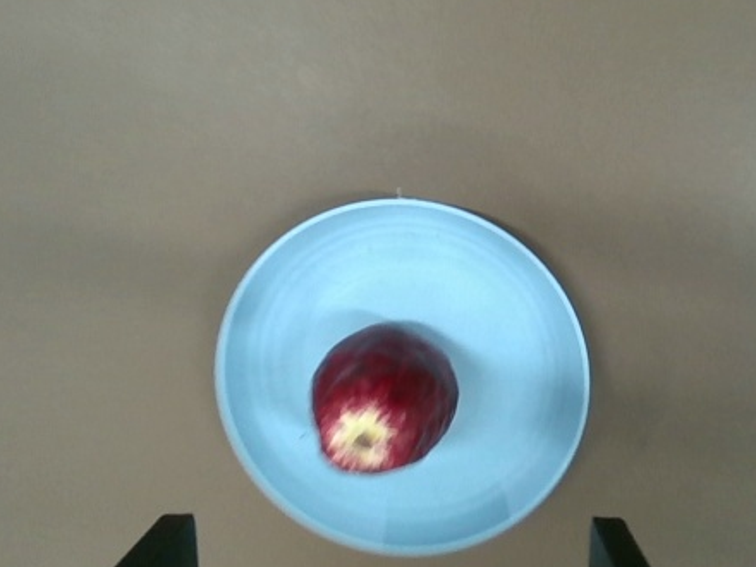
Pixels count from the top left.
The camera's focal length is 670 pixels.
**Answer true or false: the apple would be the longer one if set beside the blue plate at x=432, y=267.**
false

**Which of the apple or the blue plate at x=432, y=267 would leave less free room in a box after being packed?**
the blue plate

